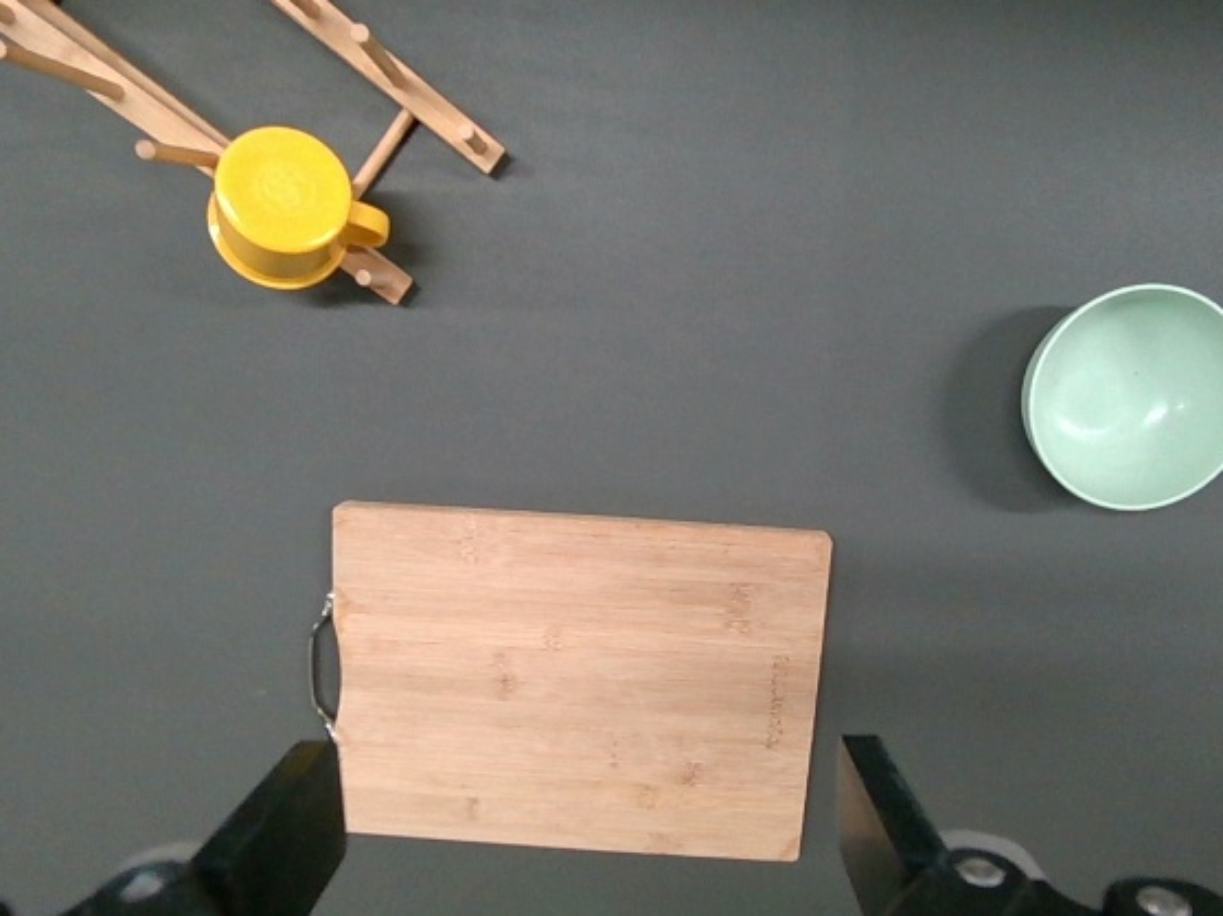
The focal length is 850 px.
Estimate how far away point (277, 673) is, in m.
0.593
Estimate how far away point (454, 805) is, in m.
0.597
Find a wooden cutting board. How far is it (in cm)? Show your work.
Location: (579, 682)
Edge pixels: (340, 667), (816, 697)
Size in the image = √((816 − 340)² + (697 − 667)²) = 477 px
Actual size ≈ 32.6 cm
Depth = focal length × actual size ÷ size in the image = 850 × 32.6 ÷ 477 = 58.1 cm
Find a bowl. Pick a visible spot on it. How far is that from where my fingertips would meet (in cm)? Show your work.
Where the fingertips would meet: pixel (593, 792), depth ≈ 16.4 cm
Bowl: pixel (1138, 395), depth ≈ 53.8 cm
Forward = object depth − fingertip depth = 53.8 − 16.4 = 37.4 cm
Right of the fingertips ≈ 32.4 cm
Down from the fingertips ≈ -11.1 cm
Straight-line distance = √(forward² + right² + down²) = √(37.4² + 32.4² + (-11.1)²) = 50.7 cm
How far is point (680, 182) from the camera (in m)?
0.535
